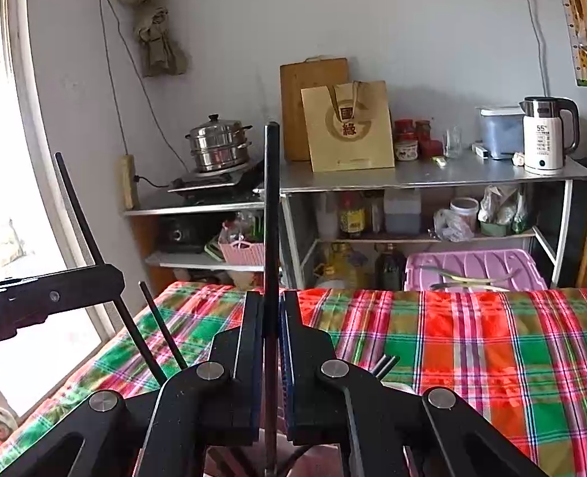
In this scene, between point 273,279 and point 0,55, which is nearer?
point 273,279

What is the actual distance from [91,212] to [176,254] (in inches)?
17.09

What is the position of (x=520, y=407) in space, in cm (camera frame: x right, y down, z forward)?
(25.6, 19.1, 28.6)

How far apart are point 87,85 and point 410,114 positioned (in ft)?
4.487

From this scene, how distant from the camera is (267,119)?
1536 mm

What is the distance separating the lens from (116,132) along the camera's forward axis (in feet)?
4.255

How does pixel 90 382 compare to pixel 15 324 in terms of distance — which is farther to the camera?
pixel 90 382

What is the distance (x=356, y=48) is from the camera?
50.62 inches

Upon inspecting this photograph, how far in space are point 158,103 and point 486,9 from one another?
1.607 meters

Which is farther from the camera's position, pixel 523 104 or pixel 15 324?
pixel 523 104

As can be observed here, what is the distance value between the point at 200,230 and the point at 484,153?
1.237 m

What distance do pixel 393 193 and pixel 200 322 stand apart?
41.37 inches

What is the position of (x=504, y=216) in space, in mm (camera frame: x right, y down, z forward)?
(884, -75, 1237)

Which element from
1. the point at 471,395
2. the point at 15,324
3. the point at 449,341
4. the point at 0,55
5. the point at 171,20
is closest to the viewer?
the point at 15,324

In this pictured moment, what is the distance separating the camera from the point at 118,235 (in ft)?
4.475

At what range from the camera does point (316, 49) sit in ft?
4.384

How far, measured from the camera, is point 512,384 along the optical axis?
1.048ft

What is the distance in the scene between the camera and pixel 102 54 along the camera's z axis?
3.799 feet

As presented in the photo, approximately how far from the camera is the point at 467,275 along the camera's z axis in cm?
116.9

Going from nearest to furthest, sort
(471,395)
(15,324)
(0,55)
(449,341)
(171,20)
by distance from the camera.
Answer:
1. (15,324)
2. (471,395)
3. (449,341)
4. (0,55)
5. (171,20)

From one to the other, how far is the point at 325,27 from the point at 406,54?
368mm

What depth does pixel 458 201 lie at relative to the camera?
135.9 cm

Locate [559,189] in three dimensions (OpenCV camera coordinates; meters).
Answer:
(0.950, -0.151, 0.936)
